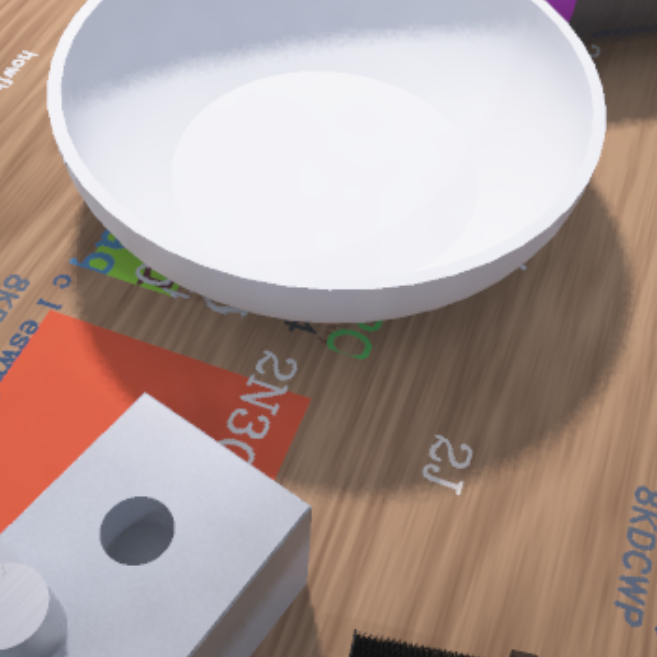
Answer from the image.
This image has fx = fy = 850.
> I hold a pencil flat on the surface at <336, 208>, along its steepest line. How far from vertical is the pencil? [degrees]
90°
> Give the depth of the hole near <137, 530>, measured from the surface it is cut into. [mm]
13 millimeters
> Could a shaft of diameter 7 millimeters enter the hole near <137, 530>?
yes
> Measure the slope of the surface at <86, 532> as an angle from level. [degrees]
0°
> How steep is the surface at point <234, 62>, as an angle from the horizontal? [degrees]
31°
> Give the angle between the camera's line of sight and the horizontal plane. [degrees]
54°
